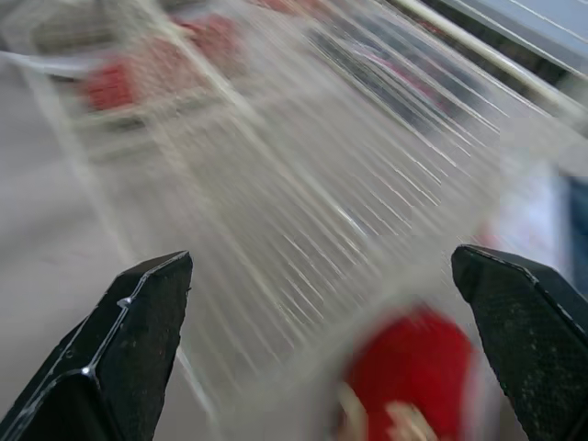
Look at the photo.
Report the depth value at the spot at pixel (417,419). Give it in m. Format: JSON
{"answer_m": 0.179}
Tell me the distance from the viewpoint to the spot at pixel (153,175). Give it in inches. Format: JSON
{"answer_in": 11.5}
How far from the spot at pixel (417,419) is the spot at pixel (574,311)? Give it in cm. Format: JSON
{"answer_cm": 14.4}
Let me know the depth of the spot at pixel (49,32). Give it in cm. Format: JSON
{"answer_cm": 29.9}
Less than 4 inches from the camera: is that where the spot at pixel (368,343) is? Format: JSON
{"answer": false}
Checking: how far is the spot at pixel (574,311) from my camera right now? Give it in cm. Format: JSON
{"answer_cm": 6.3}
